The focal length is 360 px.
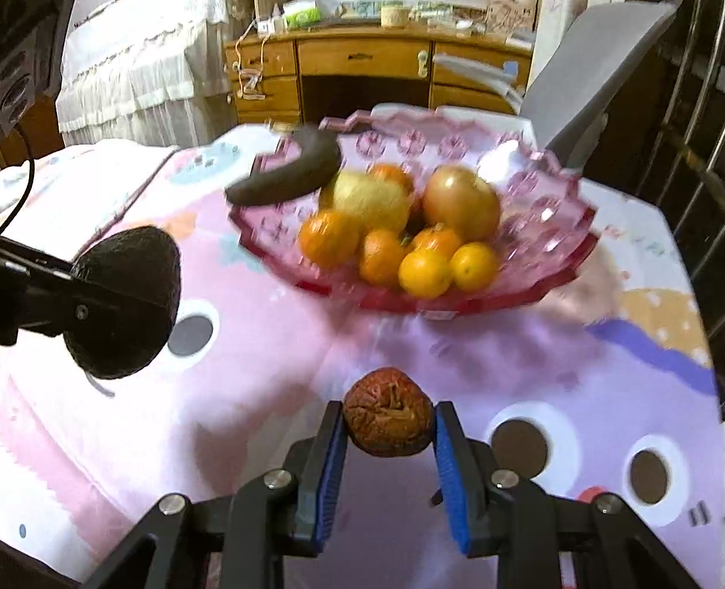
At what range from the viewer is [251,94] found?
4.063ft

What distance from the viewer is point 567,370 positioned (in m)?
0.213

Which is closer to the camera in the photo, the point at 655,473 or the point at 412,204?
the point at 655,473

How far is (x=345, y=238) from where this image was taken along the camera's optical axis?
0.229 meters

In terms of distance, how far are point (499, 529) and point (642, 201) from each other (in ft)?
2.783

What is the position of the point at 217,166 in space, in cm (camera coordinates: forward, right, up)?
(43.3, -19.7, 17.4)

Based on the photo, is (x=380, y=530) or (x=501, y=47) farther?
(x=501, y=47)

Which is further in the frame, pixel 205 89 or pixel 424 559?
pixel 205 89

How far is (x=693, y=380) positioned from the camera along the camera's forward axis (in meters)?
0.191

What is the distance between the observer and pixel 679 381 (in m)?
0.193

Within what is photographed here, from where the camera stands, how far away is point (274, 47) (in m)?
1.066

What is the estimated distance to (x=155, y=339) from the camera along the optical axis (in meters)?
0.121

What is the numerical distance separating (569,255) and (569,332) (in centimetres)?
6.9

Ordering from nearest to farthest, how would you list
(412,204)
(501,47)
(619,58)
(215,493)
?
(215,493), (412,204), (619,58), (501,47)

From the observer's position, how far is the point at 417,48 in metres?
0.942

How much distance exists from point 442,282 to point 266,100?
137.1cm

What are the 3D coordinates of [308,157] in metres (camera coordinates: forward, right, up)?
(0.250, -0.041, 0.102)

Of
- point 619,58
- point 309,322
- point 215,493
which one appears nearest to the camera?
point 215,493

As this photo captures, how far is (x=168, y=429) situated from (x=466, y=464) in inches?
8.01

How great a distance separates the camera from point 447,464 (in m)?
0.086

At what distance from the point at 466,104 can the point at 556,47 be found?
40.9cm

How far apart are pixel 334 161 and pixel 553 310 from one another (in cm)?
20.4

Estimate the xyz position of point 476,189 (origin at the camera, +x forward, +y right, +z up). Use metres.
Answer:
(0.249, 0.084, 0.080)
